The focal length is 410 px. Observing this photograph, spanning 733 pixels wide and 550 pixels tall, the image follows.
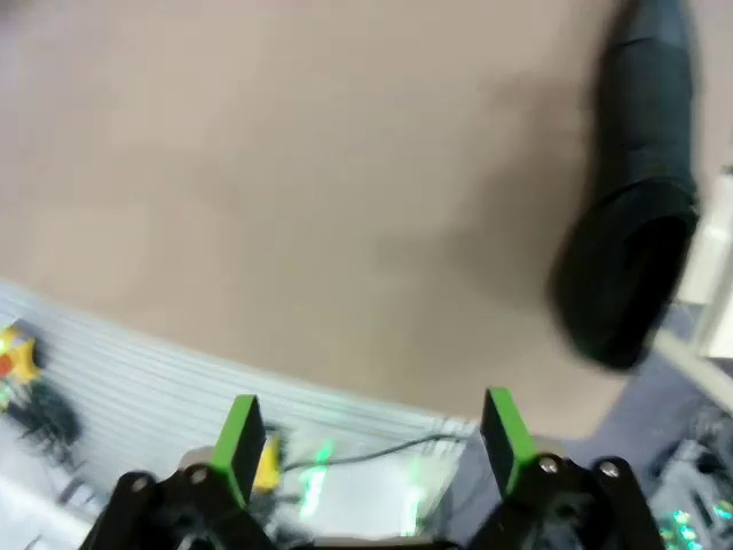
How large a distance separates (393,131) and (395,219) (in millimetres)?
64

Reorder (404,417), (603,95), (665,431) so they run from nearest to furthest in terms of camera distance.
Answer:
(603,95) → (404,417) → (665,431)

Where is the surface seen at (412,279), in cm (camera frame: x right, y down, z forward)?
(3.5, -0.3, 31.5)

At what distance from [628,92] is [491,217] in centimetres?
13.2

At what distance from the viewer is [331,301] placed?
1.085ft

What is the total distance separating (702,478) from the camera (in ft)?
4.766

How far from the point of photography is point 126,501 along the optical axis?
88 mm

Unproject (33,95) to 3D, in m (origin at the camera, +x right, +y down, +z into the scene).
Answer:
(-0.326, -0.183, 0.281)

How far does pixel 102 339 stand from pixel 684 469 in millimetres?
2413

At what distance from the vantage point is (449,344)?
33.6cm

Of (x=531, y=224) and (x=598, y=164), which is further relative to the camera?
(x=531, y=224)

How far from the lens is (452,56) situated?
0.246 metres

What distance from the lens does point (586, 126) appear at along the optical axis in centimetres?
25.1

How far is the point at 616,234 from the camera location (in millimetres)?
197

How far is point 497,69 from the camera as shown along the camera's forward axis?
0.245 meters

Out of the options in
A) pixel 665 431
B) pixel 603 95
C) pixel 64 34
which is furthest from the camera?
pixel 665 431

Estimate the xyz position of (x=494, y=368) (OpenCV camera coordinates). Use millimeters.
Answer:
(109, 73, 341)

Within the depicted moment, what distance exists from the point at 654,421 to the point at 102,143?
199.1 cm

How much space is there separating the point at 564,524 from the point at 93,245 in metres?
0.412

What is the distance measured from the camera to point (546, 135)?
0.259 metres

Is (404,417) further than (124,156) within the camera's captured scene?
Yes

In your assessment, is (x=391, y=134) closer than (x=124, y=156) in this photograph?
Yes

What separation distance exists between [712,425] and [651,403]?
20.75 inches
